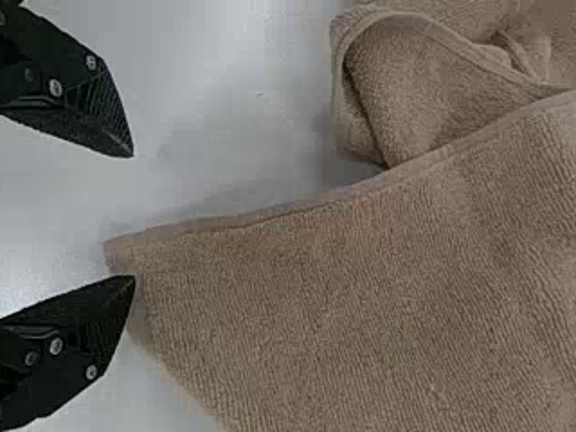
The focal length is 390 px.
<question>Nearer to camera: the surface at (155, 261), or the surface at (270, 188)? Answer in JSON.</question>
<answer>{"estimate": "surface at (155, 261)"}</answer>
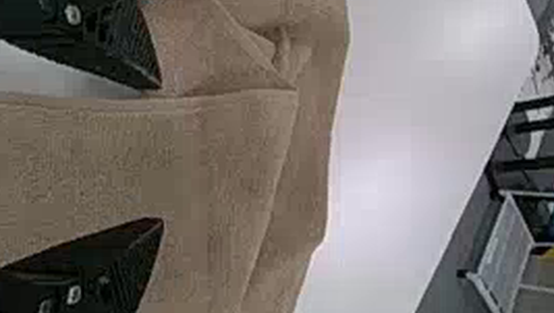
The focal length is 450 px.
<question>Nearer to camera: the towel at (135, 154), or the surface at (413, 148)? Answer in JSON.</question>
<answer>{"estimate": "towel at (135, 154)"}</answer>
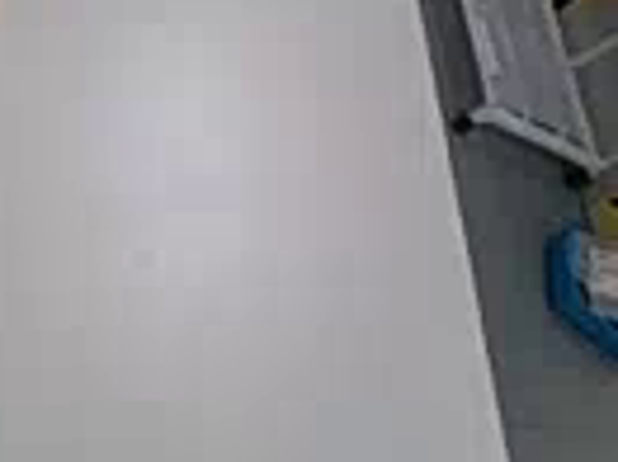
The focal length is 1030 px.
<question>Nearer to camera: the surface at (601, 21), or the surface at (139, 247)? Answer in JSON.</question>
<answer>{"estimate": "surface at (139, 247)"}</answer>
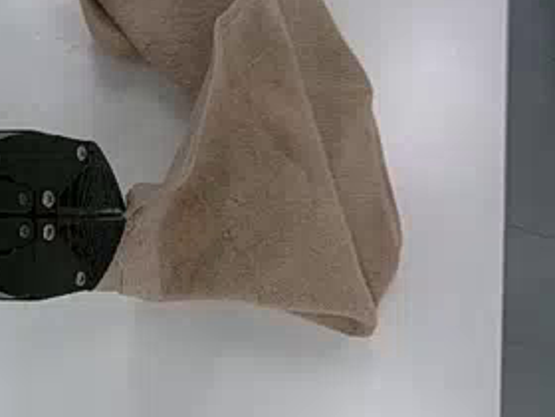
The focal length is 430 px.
<question>Nearer to camera: the surface at (476, 269), or the surface at (377, 263)? Answer in JSON.</question>
<answer>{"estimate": "surface at (377, 263)"}</answer>
